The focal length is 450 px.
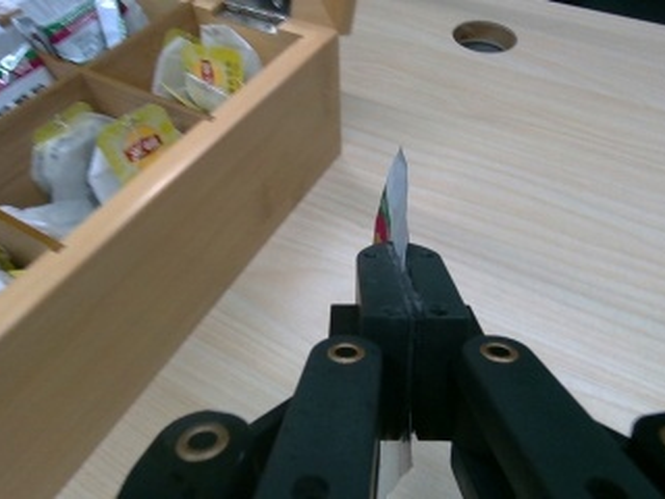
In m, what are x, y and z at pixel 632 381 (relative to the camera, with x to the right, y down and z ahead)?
(0.123, 0.054, 0.178)

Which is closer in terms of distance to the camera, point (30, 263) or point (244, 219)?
point (30, 263)

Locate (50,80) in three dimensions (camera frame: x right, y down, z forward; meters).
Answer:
(-0.124, -0.075, 0.204)

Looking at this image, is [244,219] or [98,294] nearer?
[98,294]

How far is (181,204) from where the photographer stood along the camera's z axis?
163mm

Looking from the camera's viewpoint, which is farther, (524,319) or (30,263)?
(524,319)

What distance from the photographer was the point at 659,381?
17.8 cm

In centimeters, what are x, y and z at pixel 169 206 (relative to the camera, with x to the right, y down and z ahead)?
(-5.6, -1.5, 15.8)

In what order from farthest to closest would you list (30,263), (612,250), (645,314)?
(612,250) → (645,314) → (30,263)

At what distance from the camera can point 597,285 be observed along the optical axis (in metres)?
0.208

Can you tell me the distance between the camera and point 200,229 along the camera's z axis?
179 mm

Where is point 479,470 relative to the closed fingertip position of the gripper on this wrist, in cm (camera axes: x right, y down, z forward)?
(0.7, 2.7, -4.6)

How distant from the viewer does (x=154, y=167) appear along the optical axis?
0.513 ft

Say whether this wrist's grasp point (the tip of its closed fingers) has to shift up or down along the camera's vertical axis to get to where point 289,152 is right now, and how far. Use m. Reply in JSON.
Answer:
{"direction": "up", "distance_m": 0.052}

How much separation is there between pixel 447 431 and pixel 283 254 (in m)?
0.157

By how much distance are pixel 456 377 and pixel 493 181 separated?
20.2 centimetres

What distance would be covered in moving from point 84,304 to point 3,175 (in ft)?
0.268

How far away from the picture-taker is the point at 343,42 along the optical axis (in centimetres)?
34.4

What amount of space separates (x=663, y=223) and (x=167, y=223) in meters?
0.243

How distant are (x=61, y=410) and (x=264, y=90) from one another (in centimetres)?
13.6

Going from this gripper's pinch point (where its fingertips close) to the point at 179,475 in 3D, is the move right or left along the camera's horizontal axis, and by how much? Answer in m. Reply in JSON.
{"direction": "left", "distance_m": 0.031}

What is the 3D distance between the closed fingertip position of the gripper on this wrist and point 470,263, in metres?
0.120

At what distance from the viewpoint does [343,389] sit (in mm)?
61

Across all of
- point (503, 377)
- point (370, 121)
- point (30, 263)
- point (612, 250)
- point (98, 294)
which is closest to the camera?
point (503, 377)

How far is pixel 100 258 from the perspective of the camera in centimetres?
14.1

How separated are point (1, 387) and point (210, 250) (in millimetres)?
84

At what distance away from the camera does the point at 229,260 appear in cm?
20.7
